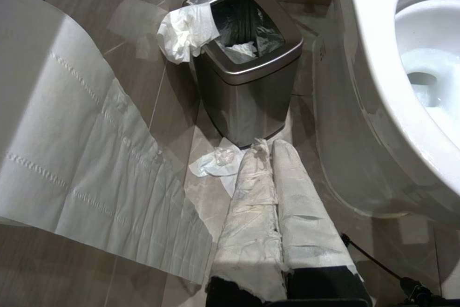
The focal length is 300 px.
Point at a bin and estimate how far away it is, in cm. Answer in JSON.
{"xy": [245, 82], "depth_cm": 55.3}
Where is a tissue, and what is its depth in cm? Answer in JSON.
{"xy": [187, 30], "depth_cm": 55.6}
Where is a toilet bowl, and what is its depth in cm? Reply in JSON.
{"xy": [425, 61], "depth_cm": 57.7}
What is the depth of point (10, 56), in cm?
13.4
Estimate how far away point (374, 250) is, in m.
0.689
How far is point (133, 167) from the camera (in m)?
0.243
